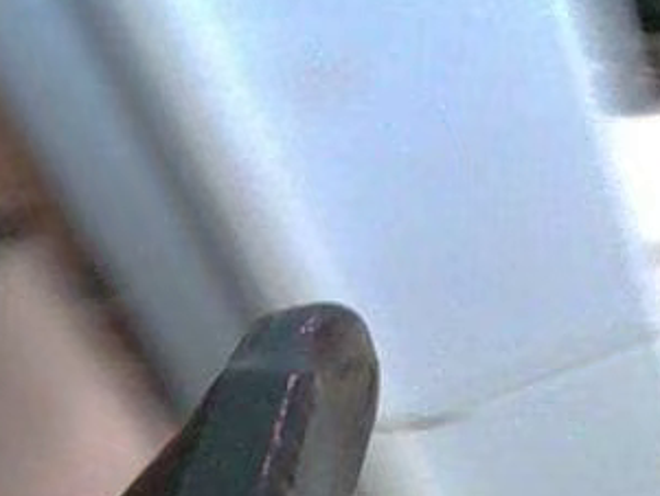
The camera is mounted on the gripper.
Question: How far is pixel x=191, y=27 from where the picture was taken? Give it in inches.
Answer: 12.0 inches

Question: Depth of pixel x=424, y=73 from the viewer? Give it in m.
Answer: 0.316 metres

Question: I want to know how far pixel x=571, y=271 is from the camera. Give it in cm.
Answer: 34.4 centimetres

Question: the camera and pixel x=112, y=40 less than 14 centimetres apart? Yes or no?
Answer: no

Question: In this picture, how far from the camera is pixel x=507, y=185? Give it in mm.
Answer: 331 millimetres

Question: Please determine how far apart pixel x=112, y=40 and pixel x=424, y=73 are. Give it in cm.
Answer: 10.5 centimetres

